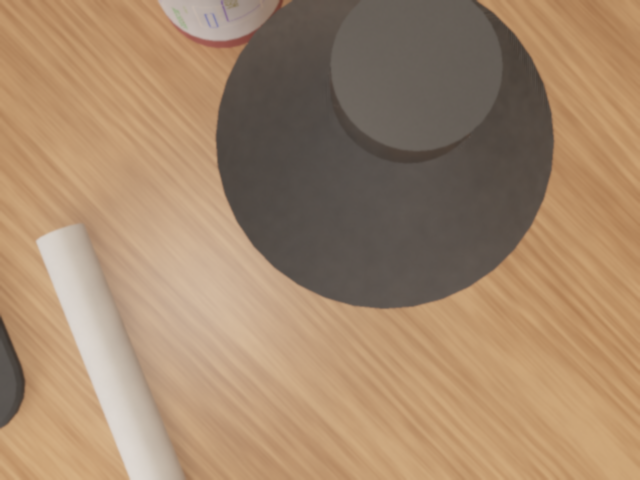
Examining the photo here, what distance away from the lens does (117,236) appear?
470mm

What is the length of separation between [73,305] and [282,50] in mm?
265

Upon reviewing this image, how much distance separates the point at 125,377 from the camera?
442 millimetres

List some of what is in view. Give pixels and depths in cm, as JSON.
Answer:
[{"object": "bottle", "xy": [384, 146], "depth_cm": 16.1}]

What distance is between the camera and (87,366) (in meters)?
0.447

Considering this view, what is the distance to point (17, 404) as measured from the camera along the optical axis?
0.457m

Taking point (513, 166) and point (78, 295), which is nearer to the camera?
point (513, 166)

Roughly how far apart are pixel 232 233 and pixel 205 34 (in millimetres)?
100

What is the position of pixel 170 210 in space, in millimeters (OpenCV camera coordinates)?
(-77, -15, 471)

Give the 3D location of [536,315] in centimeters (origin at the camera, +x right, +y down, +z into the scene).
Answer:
(11.0, 3.8, 46.8)

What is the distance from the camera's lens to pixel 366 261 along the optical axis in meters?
0.216

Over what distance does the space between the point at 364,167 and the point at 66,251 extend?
0.291 m

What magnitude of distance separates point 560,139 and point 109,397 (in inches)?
10.25

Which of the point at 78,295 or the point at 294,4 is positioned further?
the point at 78,295

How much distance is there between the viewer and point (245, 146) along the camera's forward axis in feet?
0.728

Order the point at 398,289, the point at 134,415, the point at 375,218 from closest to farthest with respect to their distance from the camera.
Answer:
the point at 375,218
the point at 398,289
the point at 134,415

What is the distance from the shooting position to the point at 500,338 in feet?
1.533

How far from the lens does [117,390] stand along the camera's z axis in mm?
441
